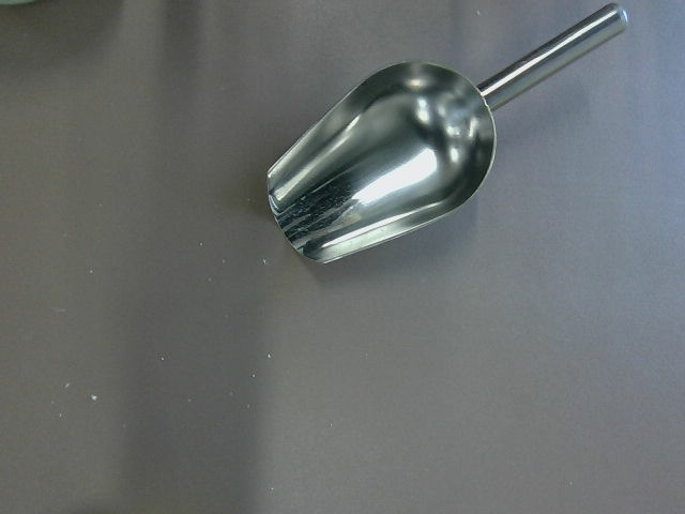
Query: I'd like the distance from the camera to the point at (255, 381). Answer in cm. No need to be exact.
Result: Roughly 33 cm.
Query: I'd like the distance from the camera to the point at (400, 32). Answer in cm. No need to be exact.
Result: Roughly 34 cm.
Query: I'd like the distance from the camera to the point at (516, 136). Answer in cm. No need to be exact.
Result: Roughly 34 cm.
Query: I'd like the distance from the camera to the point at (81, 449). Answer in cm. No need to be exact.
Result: Roughly 32 cm.
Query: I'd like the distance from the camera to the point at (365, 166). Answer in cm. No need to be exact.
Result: Roughly 31 cm.
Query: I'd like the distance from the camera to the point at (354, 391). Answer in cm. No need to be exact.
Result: Roughly 33 cm.
